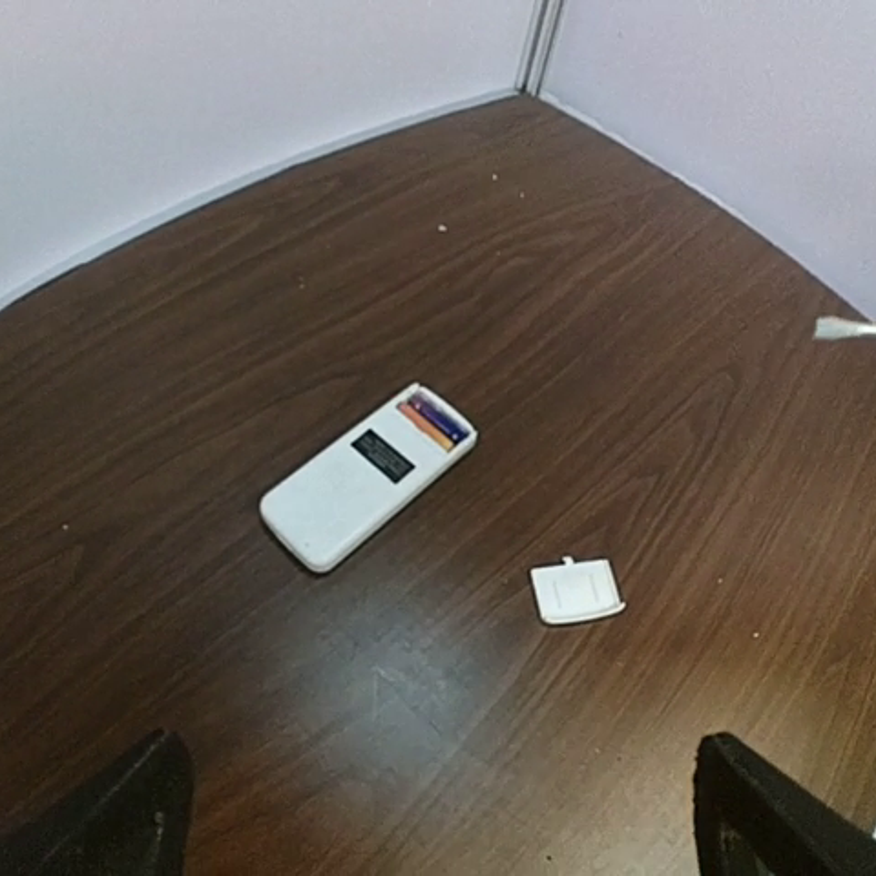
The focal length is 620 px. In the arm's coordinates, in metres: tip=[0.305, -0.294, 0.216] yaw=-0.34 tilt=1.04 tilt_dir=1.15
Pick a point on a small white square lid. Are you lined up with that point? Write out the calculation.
Small white square lid: at (577, 592)
Where the gripper would land if lowered vertically: (385, 809)
Error right in the image ≈ 0.104 m
Error up in the image ≈ 0.120 m
Image right, in the arm's axes = (cos(yaw), sin(yaw)) = (cos(-0.34), sin(-0.34)) = (0.943, -0.333)
Image up, in the arm's axes = (-sin(yaw), cos(yaw)) = (0.333, 0.943)
Move = error right * image right + error up * image up = 0.104 * (0.943, -0.333) + 0.120 * (0.333, 0.943) = (0.138, 0.079) m
Goal = tip + move = (0.305, -0.294) + (0.138, 0.079) = (0.443, -0.215) m
Length of the move = sqrt(0.138^2 + 0.079^2) = 0.159 m
Lined up (within 0.02 m)? 0.159 >= 0.02, so no
